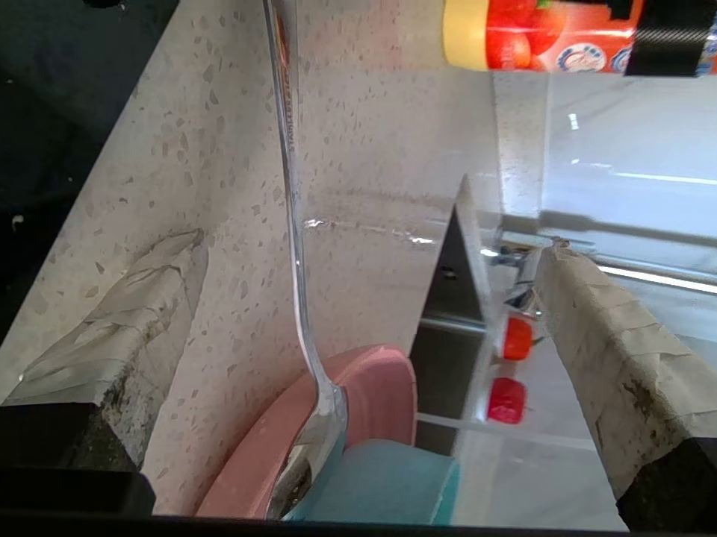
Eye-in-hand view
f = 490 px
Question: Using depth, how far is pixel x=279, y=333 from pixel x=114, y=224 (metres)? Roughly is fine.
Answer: 0.10m

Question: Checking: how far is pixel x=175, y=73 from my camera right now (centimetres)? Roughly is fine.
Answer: 12cm

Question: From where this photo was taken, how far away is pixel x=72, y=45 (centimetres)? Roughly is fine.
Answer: 9cm

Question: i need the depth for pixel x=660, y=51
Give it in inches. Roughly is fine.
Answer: 11in

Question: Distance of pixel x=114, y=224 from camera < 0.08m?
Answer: no

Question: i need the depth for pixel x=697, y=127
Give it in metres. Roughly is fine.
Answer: 0.46m

